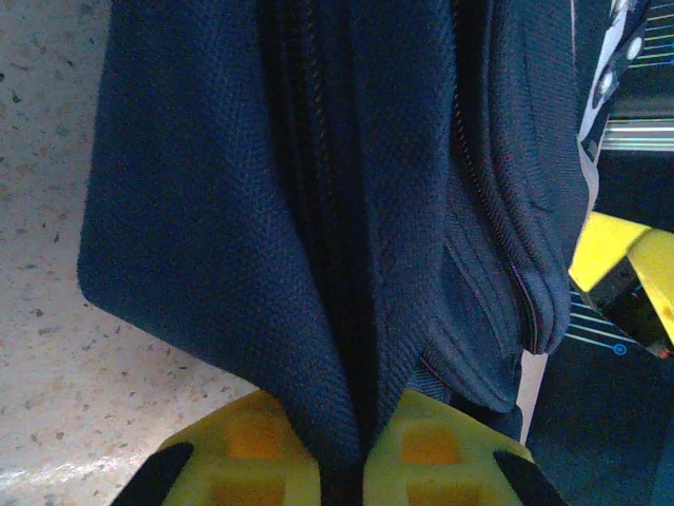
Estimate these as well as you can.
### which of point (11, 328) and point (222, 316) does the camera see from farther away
point (11, 328)

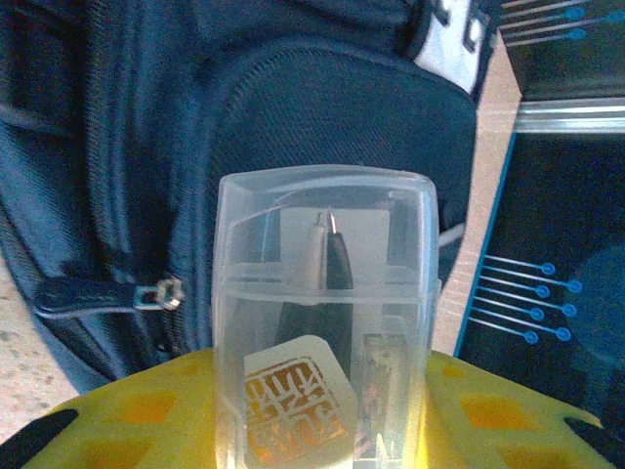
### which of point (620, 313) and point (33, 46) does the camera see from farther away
point (620, 313)

